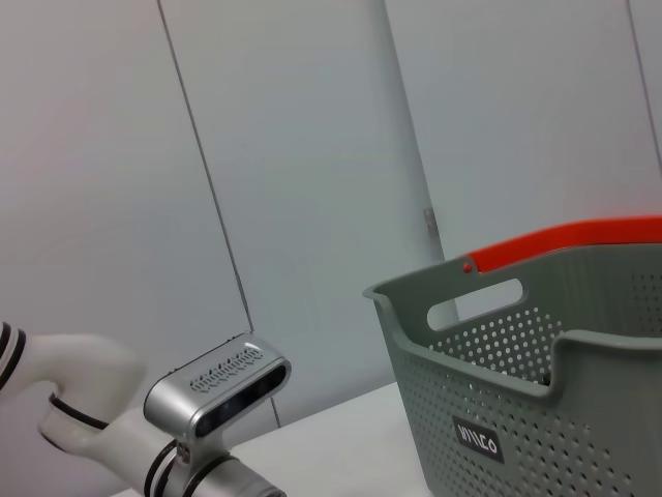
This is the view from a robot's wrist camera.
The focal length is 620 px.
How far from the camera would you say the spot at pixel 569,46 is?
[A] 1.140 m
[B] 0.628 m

B

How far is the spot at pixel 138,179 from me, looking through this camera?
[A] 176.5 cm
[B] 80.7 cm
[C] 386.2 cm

B

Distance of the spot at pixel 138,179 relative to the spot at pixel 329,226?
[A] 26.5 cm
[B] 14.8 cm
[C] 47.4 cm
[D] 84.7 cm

A

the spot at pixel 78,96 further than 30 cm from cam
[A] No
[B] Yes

B

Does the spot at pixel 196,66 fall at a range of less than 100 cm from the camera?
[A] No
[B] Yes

B

